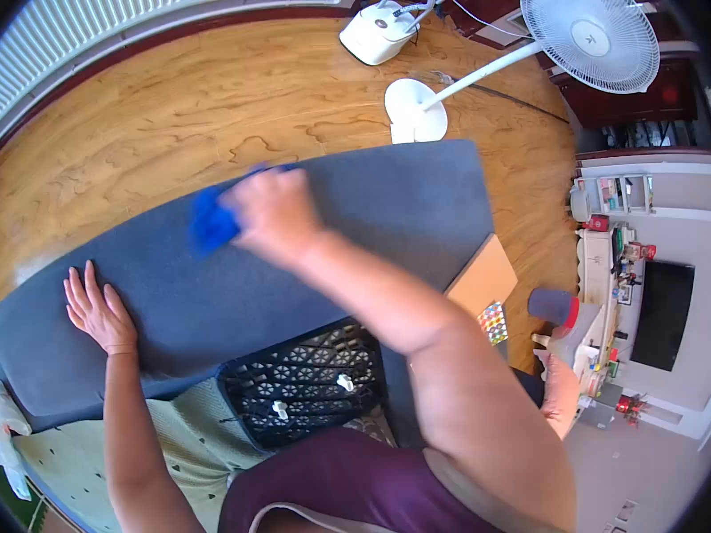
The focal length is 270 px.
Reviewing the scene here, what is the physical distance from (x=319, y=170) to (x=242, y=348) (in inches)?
11.73

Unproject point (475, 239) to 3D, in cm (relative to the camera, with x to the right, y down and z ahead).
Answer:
(23.8, -5.5, 50.3)

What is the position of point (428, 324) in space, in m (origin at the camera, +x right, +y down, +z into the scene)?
(0.083, 0.065, 0.297)

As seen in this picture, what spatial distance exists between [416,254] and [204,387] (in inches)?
20.97

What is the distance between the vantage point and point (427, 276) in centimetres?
45.4

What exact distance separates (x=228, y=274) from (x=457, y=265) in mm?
390

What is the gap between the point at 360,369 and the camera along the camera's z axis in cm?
65.6

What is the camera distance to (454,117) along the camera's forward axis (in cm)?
134.6

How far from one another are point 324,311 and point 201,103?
38.76 inches

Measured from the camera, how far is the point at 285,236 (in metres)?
0.318

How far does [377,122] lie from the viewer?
1118 millimetres

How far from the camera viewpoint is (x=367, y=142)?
1.089 m

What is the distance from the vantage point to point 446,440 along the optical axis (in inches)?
7.41

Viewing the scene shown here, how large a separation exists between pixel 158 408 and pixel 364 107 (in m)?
1.340

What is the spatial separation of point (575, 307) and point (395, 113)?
82.09 inches

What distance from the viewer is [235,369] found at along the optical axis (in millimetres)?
496

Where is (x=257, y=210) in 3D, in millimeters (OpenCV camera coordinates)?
(-115, -66, 302)

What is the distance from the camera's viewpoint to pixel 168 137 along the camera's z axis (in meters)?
0.760
